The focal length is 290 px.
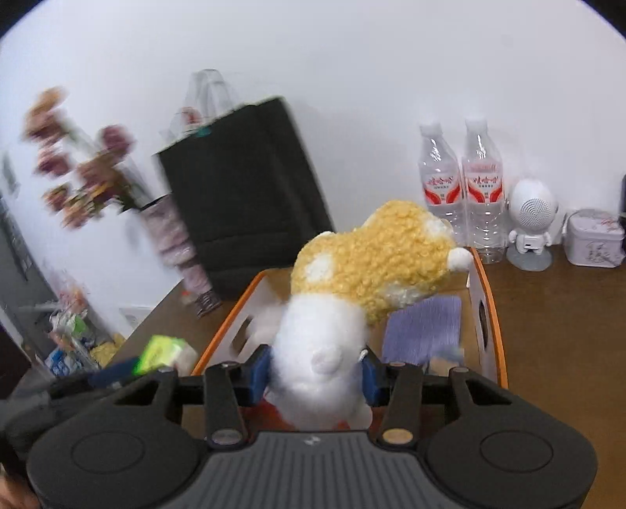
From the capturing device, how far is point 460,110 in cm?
35.3

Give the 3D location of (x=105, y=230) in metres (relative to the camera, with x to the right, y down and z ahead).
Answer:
(-0.789, -0.193, 0.906)

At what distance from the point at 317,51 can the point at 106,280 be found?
1270 mm

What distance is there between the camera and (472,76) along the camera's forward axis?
0.313 meters

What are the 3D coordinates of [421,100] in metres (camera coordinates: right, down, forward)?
(0.170, -0.279, 0.369)

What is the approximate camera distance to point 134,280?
3.275 ft

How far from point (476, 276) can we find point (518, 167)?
0.218 m

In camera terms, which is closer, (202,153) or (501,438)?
(501,438)

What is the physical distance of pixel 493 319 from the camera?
0.241 meters

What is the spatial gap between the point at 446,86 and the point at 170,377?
0.486 metres

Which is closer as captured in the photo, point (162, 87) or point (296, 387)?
point (296, 387)

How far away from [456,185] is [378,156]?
146mm

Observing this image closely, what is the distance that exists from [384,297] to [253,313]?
1.080ft

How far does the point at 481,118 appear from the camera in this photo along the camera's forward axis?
31.6 centimetres

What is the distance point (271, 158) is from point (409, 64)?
0.866ft

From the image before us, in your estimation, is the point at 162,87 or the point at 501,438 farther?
the point at 162,87

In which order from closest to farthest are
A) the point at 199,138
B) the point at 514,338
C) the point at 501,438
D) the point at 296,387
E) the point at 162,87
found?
the point at 501,438
the point at 296,387
the point at 514,338
the point at 199,138
the point at 162,87

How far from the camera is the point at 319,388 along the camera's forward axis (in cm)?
11.5

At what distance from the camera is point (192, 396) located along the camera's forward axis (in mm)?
87

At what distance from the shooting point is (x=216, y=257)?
1.728ft

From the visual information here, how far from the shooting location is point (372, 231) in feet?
0.458

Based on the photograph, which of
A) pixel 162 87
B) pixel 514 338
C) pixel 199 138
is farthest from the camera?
pixel 162 87

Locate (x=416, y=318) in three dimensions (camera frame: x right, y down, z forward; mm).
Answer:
(134, 48, 361)
